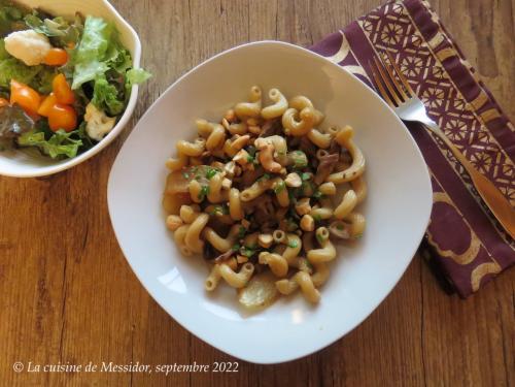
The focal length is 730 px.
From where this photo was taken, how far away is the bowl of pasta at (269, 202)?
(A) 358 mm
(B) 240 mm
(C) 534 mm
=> C
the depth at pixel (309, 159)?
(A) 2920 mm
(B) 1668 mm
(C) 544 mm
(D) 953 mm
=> C
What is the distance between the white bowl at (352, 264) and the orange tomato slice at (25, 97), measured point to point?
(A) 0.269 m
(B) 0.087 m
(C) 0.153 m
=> A
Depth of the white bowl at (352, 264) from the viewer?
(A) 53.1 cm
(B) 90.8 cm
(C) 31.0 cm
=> A
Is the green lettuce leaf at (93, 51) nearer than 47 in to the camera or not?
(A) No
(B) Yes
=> B
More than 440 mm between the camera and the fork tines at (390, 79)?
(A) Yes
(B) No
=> A
